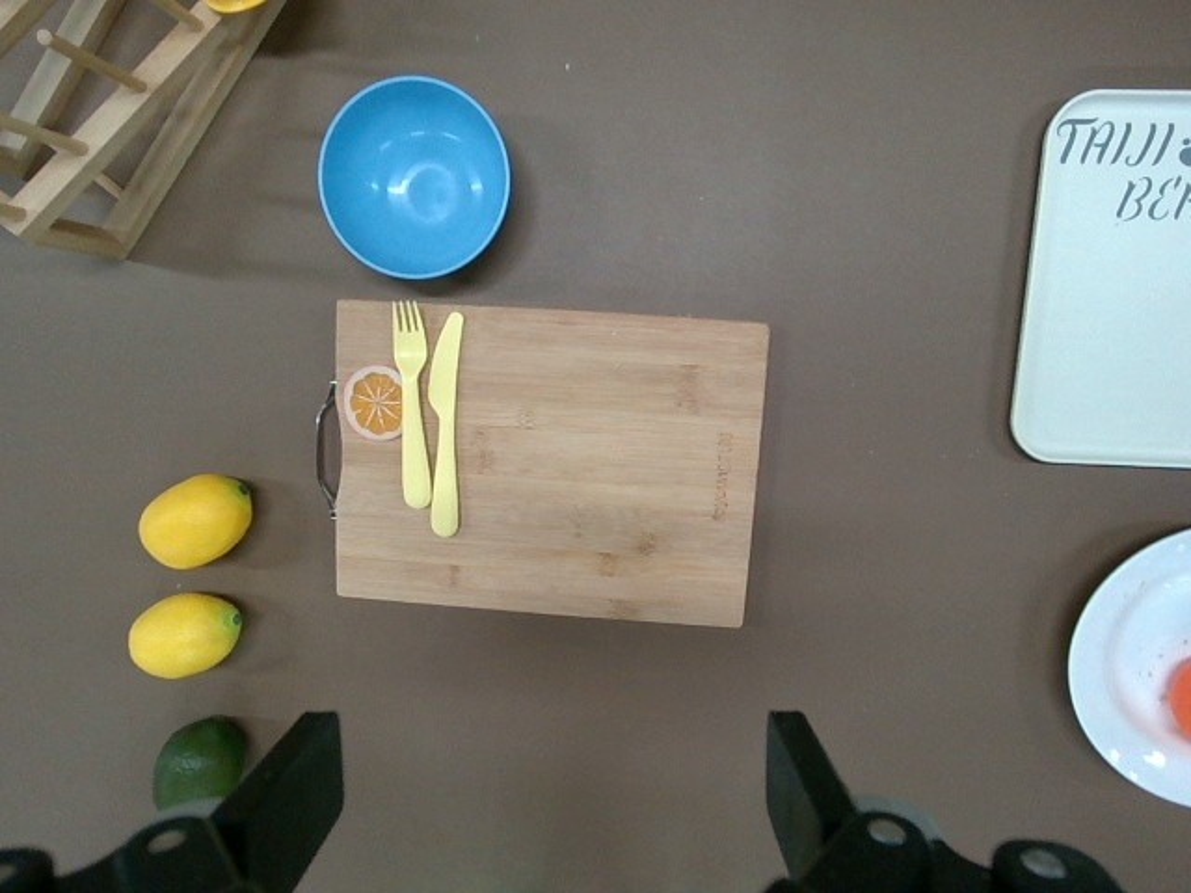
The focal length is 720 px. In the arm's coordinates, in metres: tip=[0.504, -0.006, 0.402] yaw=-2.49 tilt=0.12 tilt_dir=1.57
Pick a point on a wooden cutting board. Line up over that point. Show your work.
Wooden cutting board: at (609, 426)
Where the gripper would land: (625, 443)
Gap right in the picture: about -0.012 m
Gap up in the picture: about 0.013 m
Picture right, in the arm's axes = (cos(yaw), sin(yaw)) = (cos(-2.49), sin(-2.49)) = (-0.795, -0.606)
Picture up, in the arm's axes = (-sin(yaw), cos(yaw)) = (0.606, -0.795)
Move = gap right * picture right + gap up * picture up = -0.012 * (-0.795, -0.606) + 0.013 * (0.606, -0.795) = (0.017, -0.003) m
Target = tip + move = (0.504, -0.006) + (0.017, -0.003) = (0.521, -0.009) m
Length of the move = sqrt(0.017^2 + (-0.003)^2) = 0.017 m
Already lined up (within 0.02 m)? 0.017 < 0.02, so yes
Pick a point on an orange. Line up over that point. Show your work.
Orange: at (374, 389)
Where the gripper would land: (625, 443)
Gap right in the picture: about -0.191 m
Gap up in the picture: about 0.043 m
Picture right, in the arm's axes = (cos(yaw), sin(yaw)) = (cos(-2.49), sin(-2.49)) = (-0.795, -0.606)
Picture up, in the arm's axes = (-sin(yaw), cos(yaw)) = (0.606, -0.795)
Move = gap right * picture right + gap up * picture up = -0.191 * (-0.795, -0.606) + 0.043 * (0.606, -0.795) = (0.178, 0.082) m
Target = tip + move = (0.504, -0.006) + (0.178, 0.082) = (0.682, 0.076) m
Length of the move = sqrt(0.178^2 + 0.082^2) = 0.196 m
Already lined up (within 0.02 m)? 0.196 >= 0.02, so no
